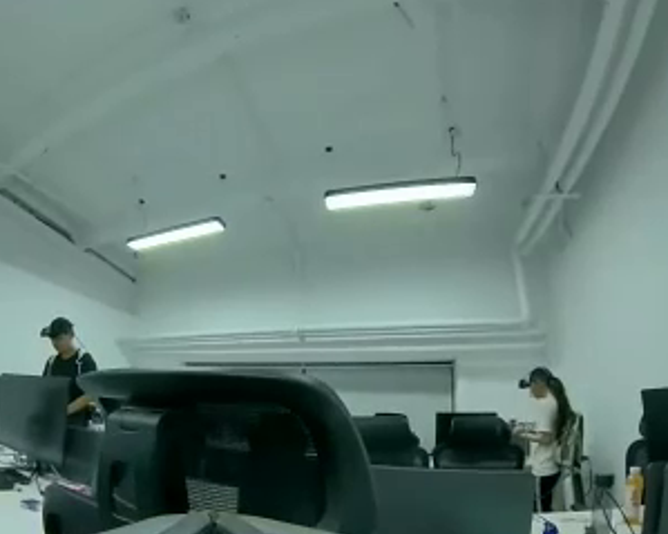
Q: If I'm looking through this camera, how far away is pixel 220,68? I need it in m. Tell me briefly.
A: In camera coordinates, pixel 220,68 has a depth of 2.38 meters.
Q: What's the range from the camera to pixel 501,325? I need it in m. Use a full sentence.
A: The distance from the camera to pixel 501,325 comes out to 3.52 meters.
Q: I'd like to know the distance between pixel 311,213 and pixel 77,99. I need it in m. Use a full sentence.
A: Taking depth into account, pixel 311,213 and pixel 77,99 are 2.68 meters apart.
